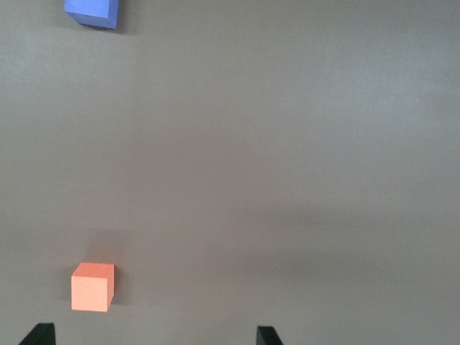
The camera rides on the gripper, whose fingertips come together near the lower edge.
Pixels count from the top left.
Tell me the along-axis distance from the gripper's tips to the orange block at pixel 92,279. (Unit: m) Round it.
0.39 m in the pointing direction.
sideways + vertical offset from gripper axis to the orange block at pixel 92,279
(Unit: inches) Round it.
The gripper should go 5 in left and 4 in down.
